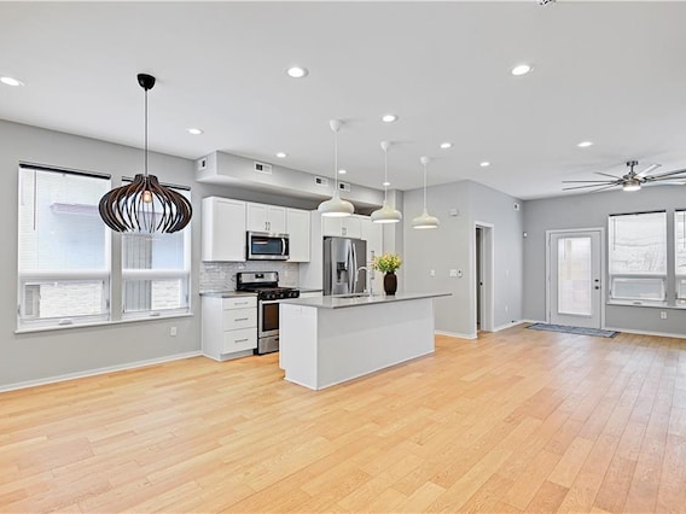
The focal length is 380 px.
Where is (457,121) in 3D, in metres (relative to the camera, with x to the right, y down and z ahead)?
(1.21, -1.45, 4.11)

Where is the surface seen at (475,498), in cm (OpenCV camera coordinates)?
(75, 138, 220)

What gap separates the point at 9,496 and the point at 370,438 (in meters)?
2.27

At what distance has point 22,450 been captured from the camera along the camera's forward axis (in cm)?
265

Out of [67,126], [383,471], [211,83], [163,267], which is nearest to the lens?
[383,471]

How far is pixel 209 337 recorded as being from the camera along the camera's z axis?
533 centimetres

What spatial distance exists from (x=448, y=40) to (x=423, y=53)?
0.21 m

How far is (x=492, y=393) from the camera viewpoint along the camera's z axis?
3.97 m

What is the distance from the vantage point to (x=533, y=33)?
2542mm

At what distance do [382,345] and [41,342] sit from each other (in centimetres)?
388

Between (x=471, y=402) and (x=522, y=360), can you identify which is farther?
(x=522, y=360)

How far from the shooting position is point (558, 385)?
4274 mm

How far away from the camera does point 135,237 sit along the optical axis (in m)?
4.91

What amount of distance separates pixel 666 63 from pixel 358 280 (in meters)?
5.01

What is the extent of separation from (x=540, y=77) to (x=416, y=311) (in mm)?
3214

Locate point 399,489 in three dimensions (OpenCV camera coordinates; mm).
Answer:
(329, 1374, 2269)

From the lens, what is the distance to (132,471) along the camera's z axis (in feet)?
7.86

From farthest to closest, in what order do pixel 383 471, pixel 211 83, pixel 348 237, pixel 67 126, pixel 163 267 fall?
pixel 348 237, pixel 163 267, pixel 67 126, pixel 211 83, pixel 383 471

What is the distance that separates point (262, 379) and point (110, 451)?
6.08 feet

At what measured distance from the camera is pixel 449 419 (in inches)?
130

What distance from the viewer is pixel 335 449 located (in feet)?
8.98

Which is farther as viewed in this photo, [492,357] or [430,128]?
[492,357]
